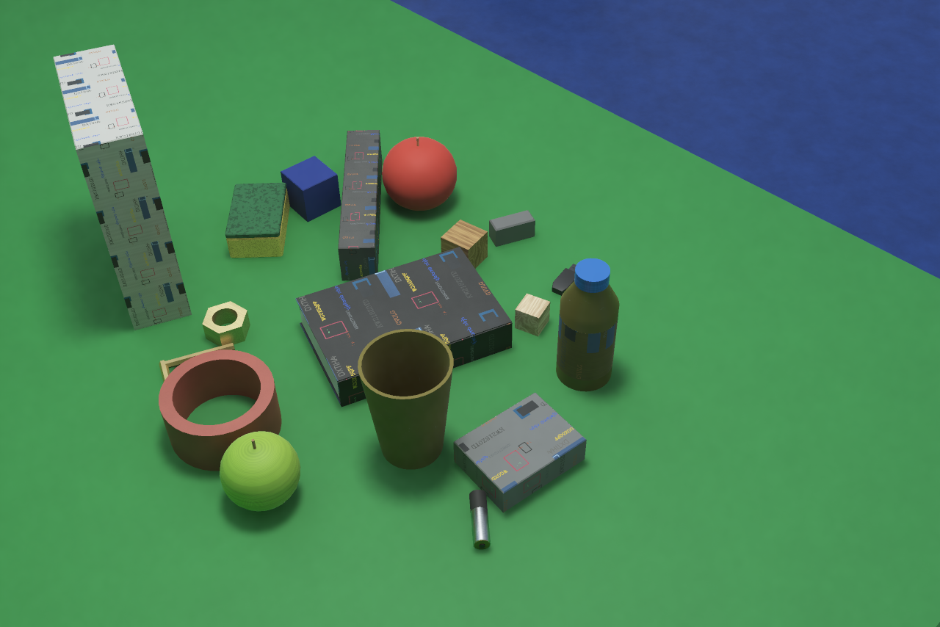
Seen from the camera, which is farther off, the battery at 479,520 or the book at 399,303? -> The book
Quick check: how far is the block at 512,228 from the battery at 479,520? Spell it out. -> Fourteen inches
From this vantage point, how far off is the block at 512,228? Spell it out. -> Forty-five inches
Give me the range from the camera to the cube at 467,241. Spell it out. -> Forty-three inches
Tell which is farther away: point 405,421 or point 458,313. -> Point 458,313
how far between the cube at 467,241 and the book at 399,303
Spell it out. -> Four inches
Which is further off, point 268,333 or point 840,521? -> Point 268,333
